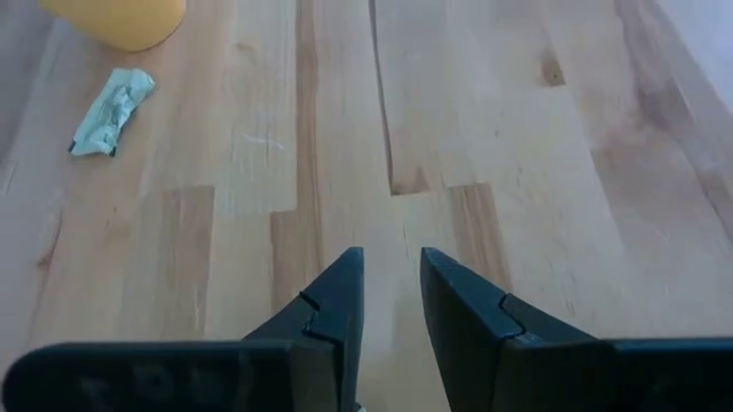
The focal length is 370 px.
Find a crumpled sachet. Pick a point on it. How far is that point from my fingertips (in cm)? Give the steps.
Where the fingertips would meet: pixel (399, 267), depth ≈ 10.9 cm
Crumpled sachet: pixel (109, 109), depth ≈ 21.0 cm
Forward = object depth − fingertip depth = 21.0 − 10.9 = 10.1 cm
Right of the fingertips ≈ -15.5 cm
Down from the fingertips ≈ -7.2 cm
Distance = √(forward² + right² + down²) = √(10.1² + (-15.5)² + (-7.2)²) = 19.9 cm
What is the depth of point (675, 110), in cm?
15.9
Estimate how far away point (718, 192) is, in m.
0.144
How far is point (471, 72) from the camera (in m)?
0.184
